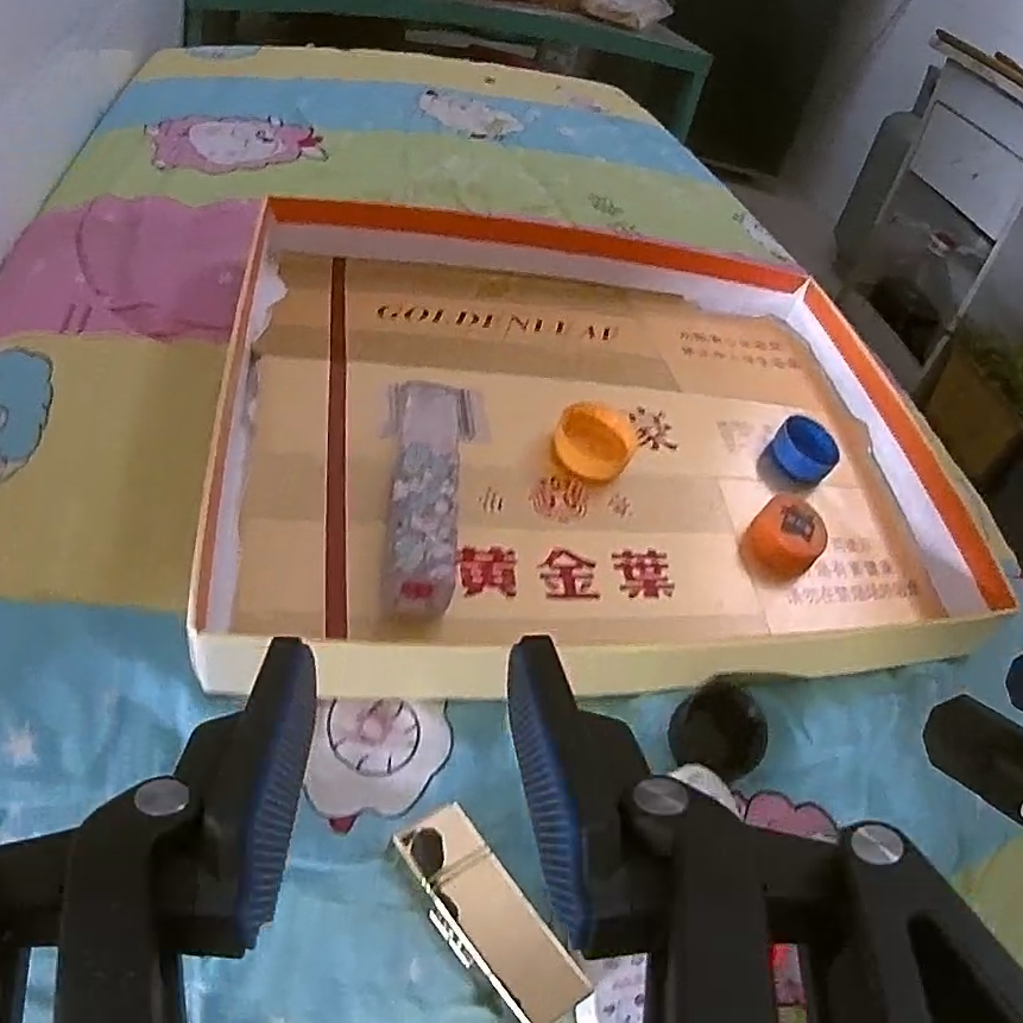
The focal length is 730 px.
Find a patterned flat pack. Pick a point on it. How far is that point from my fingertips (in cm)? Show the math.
Where the fingertips would meet: pixel (416, 659), depth ≈ 13.1 cm
Patterned flat pack: pixel (422, 499), depth ≈ 21.7 cm
Forward = object depth − fingertip depth = 21.7 − 13.1 = 8.6 cm
Right of the fingertips ≈ 0.2 cm
Down from the fingertips ≈ -2.6 cm
Distance = √(forward² + right² + down²) = √(8.6² + 0.2² + (-2.6)²) = 9.0 cm
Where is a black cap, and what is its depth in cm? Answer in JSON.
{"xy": [718, 727], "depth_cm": 18.8}
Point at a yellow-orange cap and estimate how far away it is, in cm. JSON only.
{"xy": [592, 441], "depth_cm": 26.5}
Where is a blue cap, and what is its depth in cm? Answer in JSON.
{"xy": [801, 450], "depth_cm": 29.1}
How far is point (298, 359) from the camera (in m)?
0.277
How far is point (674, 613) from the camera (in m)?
0.227
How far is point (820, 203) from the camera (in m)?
2.029
